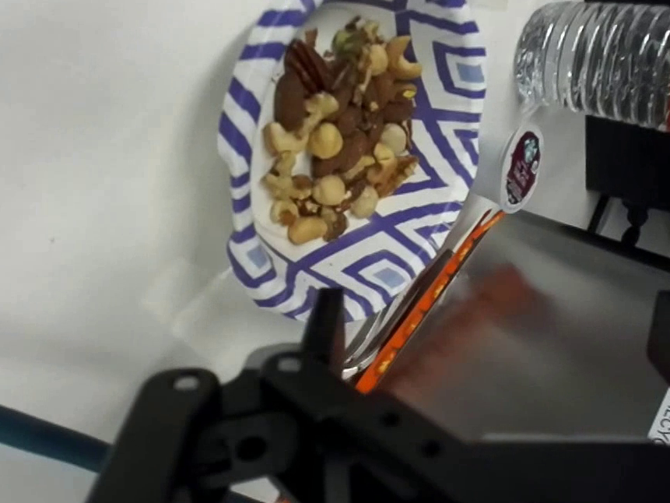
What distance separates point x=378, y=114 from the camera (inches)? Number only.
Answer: 10.0
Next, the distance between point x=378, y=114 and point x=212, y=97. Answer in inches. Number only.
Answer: 3.2
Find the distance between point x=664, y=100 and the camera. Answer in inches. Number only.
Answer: 11.6
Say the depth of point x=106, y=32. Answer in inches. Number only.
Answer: 6.7
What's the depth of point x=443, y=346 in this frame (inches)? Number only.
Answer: 13.3
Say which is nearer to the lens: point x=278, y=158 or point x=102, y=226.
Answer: point x=102, y=226
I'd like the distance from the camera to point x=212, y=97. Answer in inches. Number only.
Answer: 8.0
